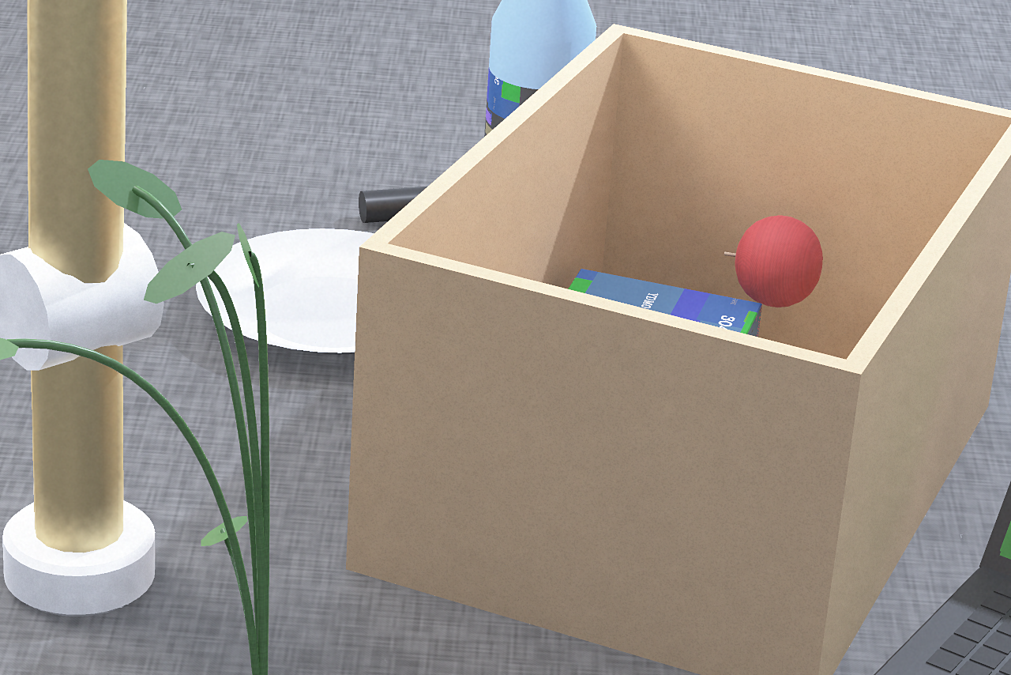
Question: Tell me the distance from the camera to the surface at column 225, row 167. Report lengths in feet.
Answer: Around 7.1ft

Question: Depth estimate for the surface at column 912, row 125, please. Report lengths in feet.
Answer: Around 5.9ft

Question: Along the viewing direction, how far away is the surface at column 625, row 335? Report lengths in feet.
Answer: Around 5.0ft

Question: Less than 4ft between the lens and the surface at column 989, row 101?
Answer: No

Question: Work out how far the surface at column 651, row 479 is from the camera's viewpoint. Report lengths in feet.
Answer: Around 5.1ft

Question: Between the surface at column 989, row 101 and the surface at column 967, row 118, how far is it? Report lengths in feet.
Answer: Around 1.9ft

